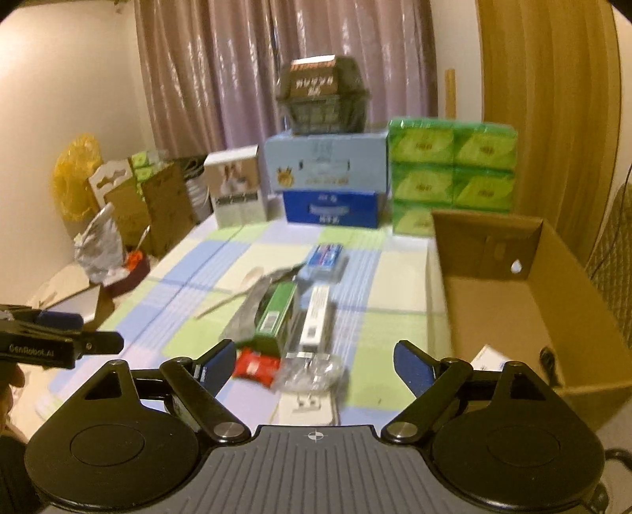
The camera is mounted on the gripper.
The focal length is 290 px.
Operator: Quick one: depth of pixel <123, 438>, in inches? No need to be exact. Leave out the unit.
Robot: 2
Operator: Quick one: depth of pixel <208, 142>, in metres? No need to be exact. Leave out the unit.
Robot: 1.60
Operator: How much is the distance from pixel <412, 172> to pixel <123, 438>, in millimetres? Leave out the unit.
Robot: 598
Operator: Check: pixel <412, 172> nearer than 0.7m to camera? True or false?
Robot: true
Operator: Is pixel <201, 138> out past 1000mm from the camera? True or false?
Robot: true
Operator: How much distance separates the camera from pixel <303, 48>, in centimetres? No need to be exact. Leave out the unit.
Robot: 121
